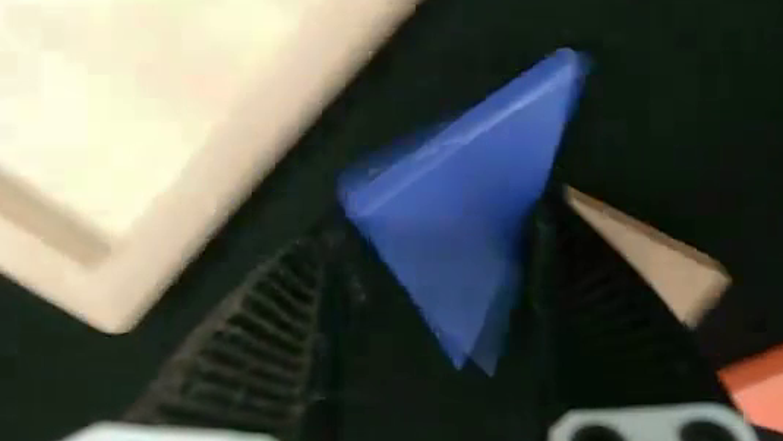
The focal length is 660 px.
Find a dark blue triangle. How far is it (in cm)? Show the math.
Pixel: (463, 213)
Opposite edges: (364, 162), (529, 213)
Span in the image = sqrt((529 - 364)^2 + (213 - 162)^2) = 173 px
Real span: about 3.0 cm
Depth = focal length * real span / span in the image = 660 * 3.0 / 173 = 11.4 cm
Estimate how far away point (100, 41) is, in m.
0.11
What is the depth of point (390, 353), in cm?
13.3
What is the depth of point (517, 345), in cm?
13.0
